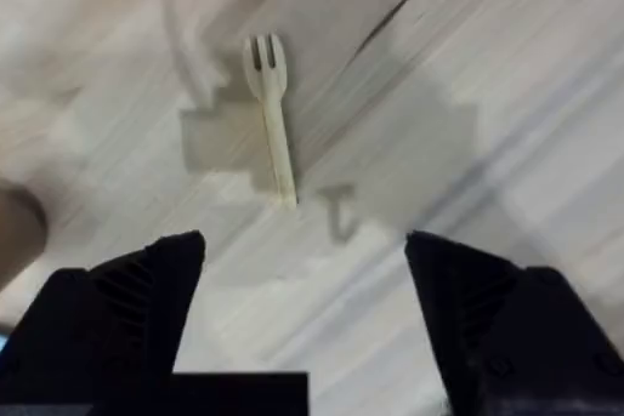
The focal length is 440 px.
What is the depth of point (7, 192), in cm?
29.3
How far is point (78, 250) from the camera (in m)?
0.314
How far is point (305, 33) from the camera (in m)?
0.266
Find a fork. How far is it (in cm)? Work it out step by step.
Location: (262, 52)
Edges: (259, 35), (288, 206)
Apparent size = sqrt((288 - 259)^2 + (206 - 35)^2) = 173 px
Real size: about 11.0 cm
Distance from the camera = focal length * real size / apparent size = 440 * 11.0 / 173 = 28.0 cm
